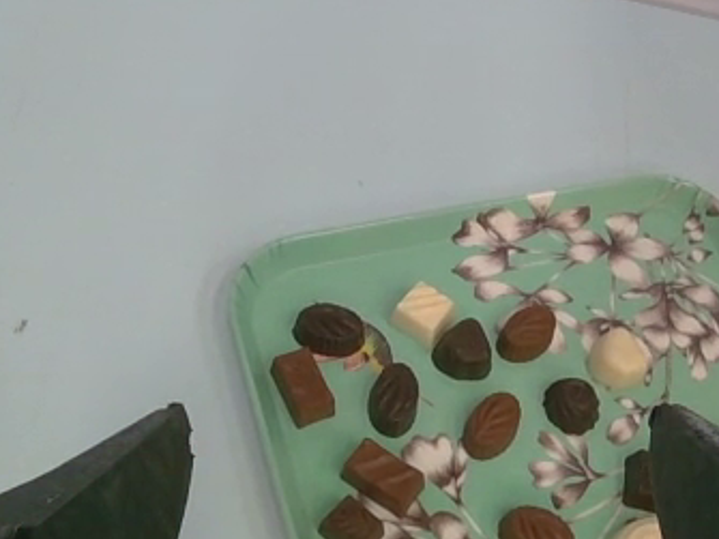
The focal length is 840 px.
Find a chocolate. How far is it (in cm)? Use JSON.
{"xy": [374, 471], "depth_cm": 38.2}
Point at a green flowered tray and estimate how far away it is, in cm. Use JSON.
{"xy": [642, 254], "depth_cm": 49.9}
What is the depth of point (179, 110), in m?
0.505
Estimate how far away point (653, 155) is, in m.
0.556
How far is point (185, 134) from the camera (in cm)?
49.4
